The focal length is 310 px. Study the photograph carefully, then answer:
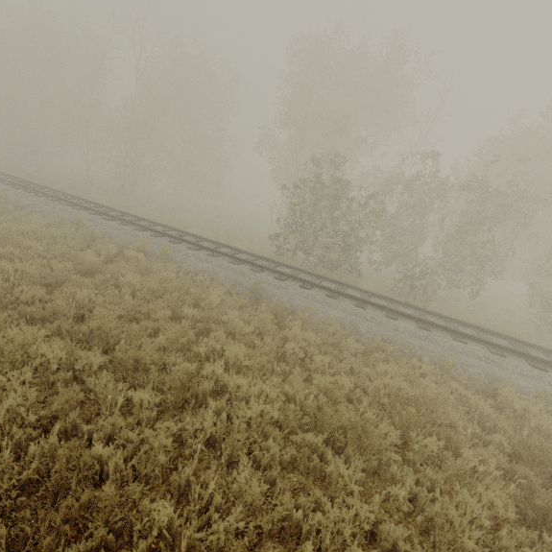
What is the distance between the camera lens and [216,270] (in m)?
10.9

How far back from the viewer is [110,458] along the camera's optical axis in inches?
133

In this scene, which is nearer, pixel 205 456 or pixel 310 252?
pixel 205 456

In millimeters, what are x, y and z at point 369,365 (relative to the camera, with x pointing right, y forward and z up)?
(2202, 7312, -2135)

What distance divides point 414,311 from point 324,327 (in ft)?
15.7

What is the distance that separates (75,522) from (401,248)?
16984 mm

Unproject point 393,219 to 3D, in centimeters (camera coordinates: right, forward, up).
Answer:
(662, 1773, 318)

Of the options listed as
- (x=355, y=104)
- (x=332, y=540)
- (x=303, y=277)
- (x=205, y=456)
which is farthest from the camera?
(x=355, y=104)

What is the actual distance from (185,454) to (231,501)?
3.20 feet

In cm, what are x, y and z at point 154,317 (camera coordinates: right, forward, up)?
(-273, 677, -93)

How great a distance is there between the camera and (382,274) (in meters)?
19.1

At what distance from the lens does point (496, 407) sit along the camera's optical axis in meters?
6.98

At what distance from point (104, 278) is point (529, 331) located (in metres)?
17.8

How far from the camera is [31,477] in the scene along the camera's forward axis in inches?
116

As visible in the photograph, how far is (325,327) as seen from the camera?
27.5ft

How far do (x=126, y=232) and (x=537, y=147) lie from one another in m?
25.1

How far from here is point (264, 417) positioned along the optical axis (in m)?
4.36

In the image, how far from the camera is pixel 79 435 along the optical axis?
3611 millimetres

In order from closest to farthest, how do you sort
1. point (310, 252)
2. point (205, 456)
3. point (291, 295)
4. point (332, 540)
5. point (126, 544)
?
point (126, 544)
point (332, 540)
point (205, 456)
point (291, 295)
point (310, 252)

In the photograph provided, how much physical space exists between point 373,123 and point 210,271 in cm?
2227

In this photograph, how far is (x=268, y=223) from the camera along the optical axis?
32.4 m

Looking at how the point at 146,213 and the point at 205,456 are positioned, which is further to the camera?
the point at 146,213

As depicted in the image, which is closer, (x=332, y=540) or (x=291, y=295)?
(x=332, y=540)
